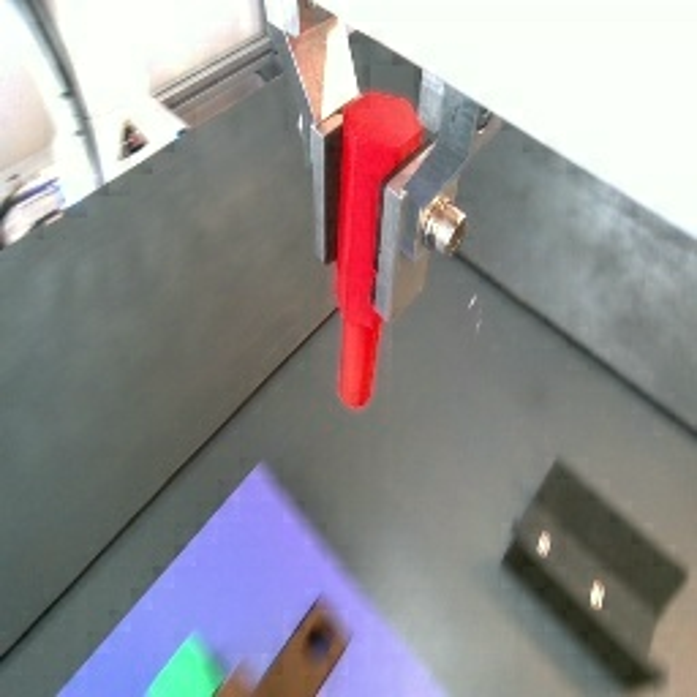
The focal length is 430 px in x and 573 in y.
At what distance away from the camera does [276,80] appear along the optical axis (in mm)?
477

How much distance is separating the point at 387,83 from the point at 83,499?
1.631 feet

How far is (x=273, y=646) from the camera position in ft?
1.00

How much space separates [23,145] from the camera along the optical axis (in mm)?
703

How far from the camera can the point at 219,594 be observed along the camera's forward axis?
323mm

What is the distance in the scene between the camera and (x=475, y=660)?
35.1 cm

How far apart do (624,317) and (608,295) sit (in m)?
0.03

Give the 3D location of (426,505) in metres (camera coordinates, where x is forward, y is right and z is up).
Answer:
(0.415, 0.084, -0.112)

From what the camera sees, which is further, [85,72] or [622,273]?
[622,273]

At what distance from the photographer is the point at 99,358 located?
0.38 m

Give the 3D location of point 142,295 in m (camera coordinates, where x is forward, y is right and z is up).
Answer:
(0.404, -0.188, 0.040)

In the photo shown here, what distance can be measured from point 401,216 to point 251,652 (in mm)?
280

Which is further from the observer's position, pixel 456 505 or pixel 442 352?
pixel 442 352

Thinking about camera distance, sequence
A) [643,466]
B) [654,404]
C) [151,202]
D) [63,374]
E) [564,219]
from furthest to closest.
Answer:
[564,219]
[654,404]
[643,466]
[151,202]
[63,374]

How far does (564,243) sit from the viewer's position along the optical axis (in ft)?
1.67

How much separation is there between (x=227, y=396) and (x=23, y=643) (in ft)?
0.75

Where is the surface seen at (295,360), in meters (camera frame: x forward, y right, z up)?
(0.496, -0.052, -0.008)

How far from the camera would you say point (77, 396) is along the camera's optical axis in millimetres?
375

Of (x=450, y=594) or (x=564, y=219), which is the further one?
(x=564, y=219)

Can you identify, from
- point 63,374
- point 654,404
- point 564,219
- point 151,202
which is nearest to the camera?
point 63,374

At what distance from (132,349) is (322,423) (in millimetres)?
195

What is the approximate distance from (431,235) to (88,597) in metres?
0.40

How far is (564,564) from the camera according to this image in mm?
381
